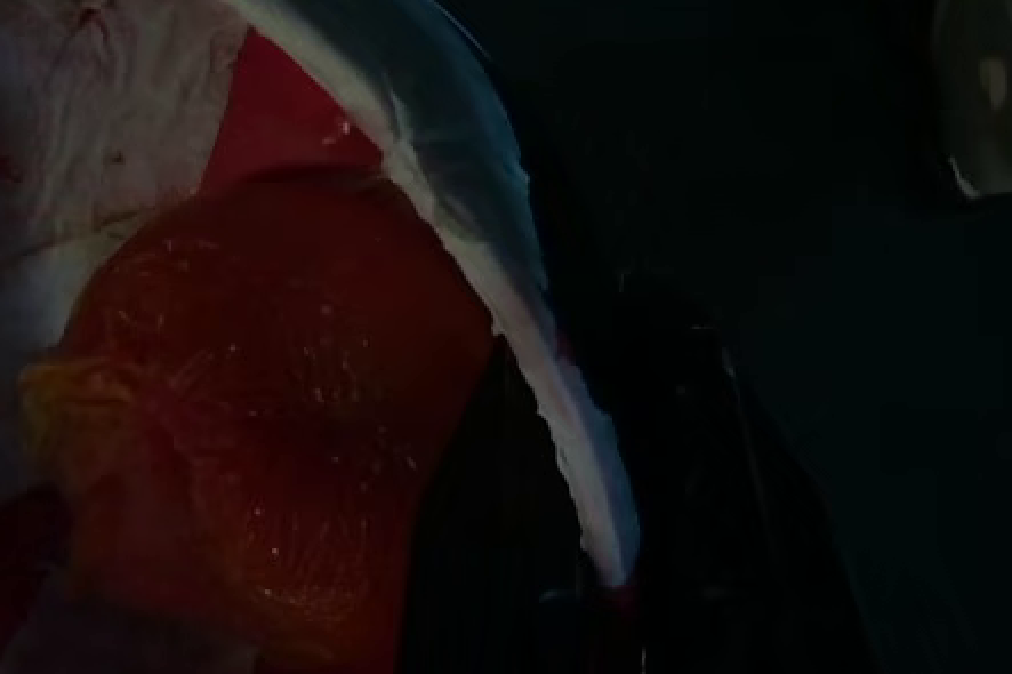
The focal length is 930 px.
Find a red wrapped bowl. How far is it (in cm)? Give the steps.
Position in the image: (154, 359)
Endpoints: (175, 615), (321, 173)
Apparent span = √((321 - 175)² + (615 - 173)²) = 465 px
Actual span ≈ 5.7 cm
Depth = focal length × actual span / apparent span = 930 × 5.7 / 465 = 11.4 cm
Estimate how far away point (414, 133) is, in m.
0.063
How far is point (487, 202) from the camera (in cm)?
6.5
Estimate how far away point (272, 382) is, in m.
0.102
